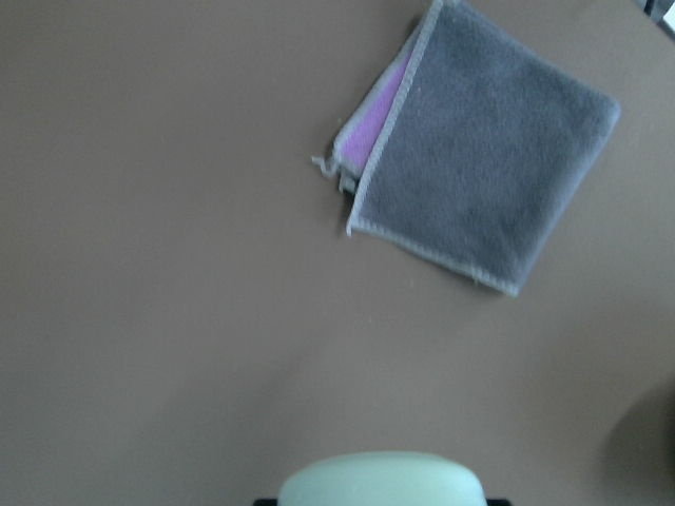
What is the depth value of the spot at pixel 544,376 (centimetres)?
28.4 cm.
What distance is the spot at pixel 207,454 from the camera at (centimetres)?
28.2 cm.
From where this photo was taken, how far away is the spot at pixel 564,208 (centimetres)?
28.2 cm.
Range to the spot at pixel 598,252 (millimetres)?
283 mm.
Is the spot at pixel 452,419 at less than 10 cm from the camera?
No.
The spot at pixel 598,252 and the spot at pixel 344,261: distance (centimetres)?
14.8 cm.
